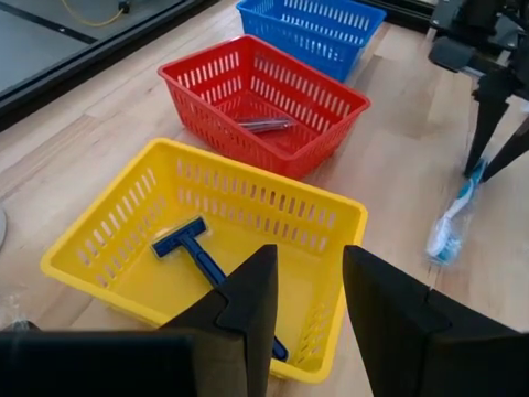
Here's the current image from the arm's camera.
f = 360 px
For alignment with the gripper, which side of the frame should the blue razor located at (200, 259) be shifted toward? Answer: Right
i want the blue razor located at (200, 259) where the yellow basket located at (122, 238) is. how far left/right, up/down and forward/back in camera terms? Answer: Left 0.049 m, up 0.014 m and back 0.004 m
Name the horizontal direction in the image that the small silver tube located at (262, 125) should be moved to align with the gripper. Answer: Right
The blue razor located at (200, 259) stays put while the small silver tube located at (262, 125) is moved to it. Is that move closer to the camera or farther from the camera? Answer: Closer
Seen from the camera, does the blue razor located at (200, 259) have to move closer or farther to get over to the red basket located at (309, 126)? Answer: Farther
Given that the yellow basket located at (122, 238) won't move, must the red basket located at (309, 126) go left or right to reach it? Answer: Left
